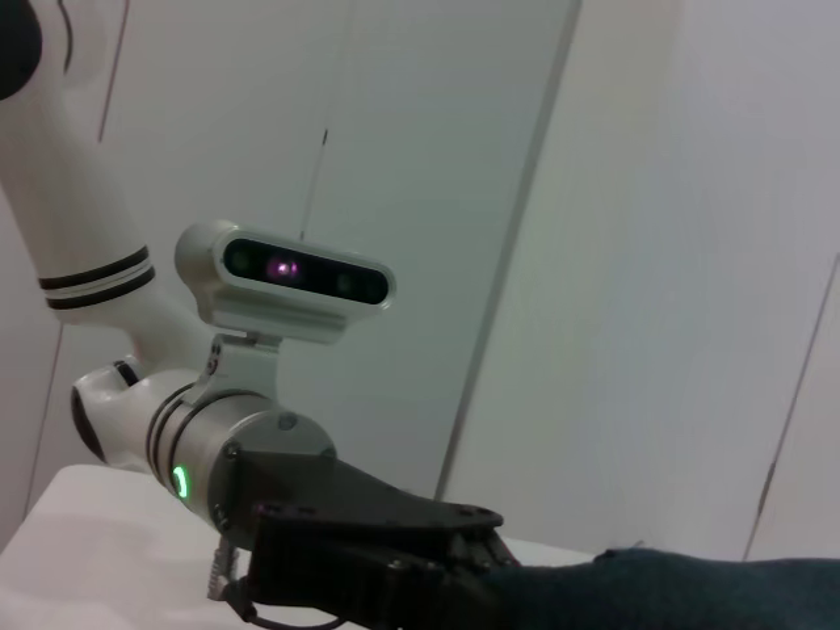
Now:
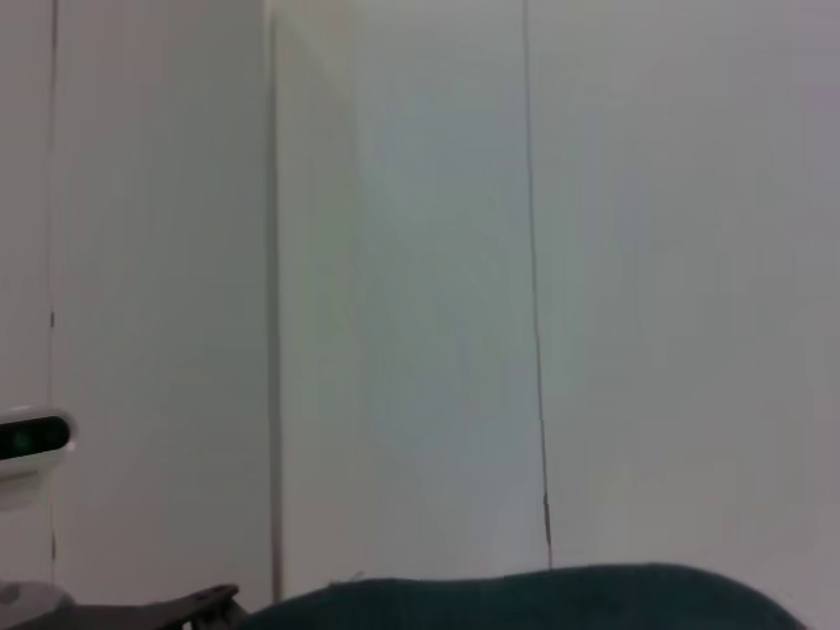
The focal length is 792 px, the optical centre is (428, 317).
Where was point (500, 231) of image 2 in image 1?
[821, 177]
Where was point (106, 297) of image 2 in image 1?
[376, 129]
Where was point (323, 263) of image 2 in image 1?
[594, 153]
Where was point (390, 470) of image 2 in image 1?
[599, 384]
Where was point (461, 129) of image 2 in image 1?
[813, 47]
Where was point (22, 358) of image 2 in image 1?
[290, 167]
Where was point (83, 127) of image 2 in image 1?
out of view
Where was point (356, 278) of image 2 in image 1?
[626, 180]
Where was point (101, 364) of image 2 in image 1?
[355, 192]
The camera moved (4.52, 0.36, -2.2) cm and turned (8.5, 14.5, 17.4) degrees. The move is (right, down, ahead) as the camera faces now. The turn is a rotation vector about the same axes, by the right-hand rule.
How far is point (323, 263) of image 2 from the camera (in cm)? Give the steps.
In image 1: (594, 153)
Lens distortion: small
Without the rotation = (594, 153) rotated by (-8.5, -14.5, -17.4) degrees = (355, 262)
Parallax in x = 355 - 323 = 32 px
Pixels from centre = 355 - 428 = -73 px
Depth = (focal length · move right - pixels from centre · move ahead) / parallax = (792 · 4.52 - (-73) · (-2.2)) / 32 = (3579.84 - 160.6) / 32 = 3419.24 / 32 = 106.9 cm
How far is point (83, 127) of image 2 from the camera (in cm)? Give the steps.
In image 1: out of view, so can't triangulate
Estimated depth ≈ 121.4 cm
